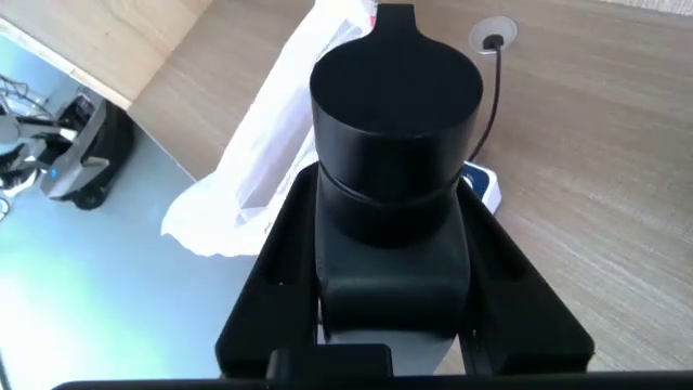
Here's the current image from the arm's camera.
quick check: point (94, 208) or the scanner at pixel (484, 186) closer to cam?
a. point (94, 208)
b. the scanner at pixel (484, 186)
b
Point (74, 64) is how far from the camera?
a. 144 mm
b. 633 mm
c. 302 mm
b
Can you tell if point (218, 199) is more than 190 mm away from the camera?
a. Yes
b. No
a
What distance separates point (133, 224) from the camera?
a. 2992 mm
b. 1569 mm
b
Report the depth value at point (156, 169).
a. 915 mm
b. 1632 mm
b
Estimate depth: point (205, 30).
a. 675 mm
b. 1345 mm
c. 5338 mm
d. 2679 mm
a
